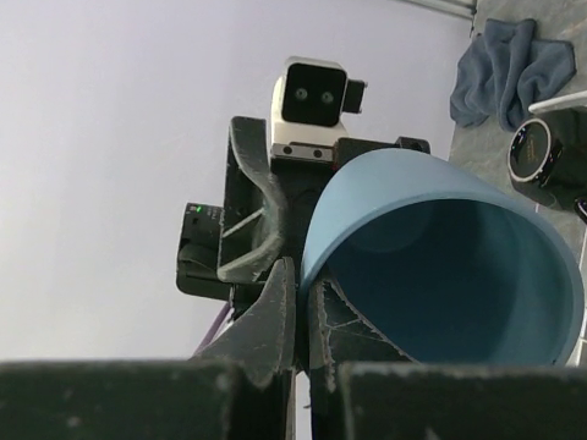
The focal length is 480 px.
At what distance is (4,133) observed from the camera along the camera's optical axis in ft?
2.51

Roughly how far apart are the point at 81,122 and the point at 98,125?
0.03 meters

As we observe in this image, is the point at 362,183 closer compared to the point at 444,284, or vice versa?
the point at 362,183

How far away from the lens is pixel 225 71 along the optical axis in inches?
31.76

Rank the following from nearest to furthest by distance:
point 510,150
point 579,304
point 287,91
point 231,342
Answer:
point 231,342 → point 579,304 → point 287,91 → point 510,150

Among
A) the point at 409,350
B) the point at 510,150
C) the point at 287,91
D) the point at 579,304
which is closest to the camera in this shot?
the point at 579,304

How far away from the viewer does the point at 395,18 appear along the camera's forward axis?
0.84m

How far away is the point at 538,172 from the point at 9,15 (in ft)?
2.62

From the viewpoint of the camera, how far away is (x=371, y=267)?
0.19 meters

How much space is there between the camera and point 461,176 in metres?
0.13

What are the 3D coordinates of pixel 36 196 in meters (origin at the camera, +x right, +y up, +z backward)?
(-0.415, 0.039, -0.781)

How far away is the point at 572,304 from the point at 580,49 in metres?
0.52

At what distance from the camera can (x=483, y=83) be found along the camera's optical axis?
2.190 ft

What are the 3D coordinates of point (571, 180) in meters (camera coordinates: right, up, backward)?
(0.190, 0.027, -0.317)

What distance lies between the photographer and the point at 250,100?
0.82 m

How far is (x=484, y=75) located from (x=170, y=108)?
0.49 metres

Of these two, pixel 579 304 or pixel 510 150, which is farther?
pixel 510 150

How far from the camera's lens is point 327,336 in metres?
0.09

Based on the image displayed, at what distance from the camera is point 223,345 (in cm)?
8.4

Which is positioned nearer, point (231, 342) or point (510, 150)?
point (231, 342)

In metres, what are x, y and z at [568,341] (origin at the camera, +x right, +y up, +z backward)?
(0.073, -0.032, -0.123)

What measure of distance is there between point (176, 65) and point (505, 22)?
0.51 metres

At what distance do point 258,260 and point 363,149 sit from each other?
122mm
